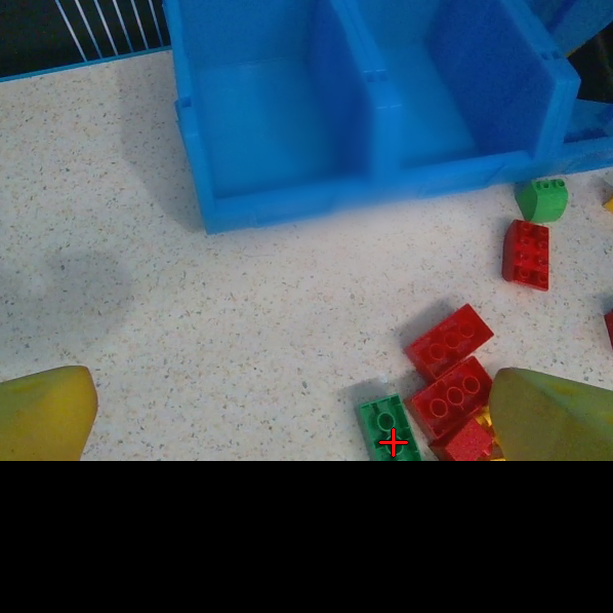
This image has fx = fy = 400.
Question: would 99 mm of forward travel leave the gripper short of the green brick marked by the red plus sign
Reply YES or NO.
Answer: YES

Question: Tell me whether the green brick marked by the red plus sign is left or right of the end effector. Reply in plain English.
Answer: The answer is right.

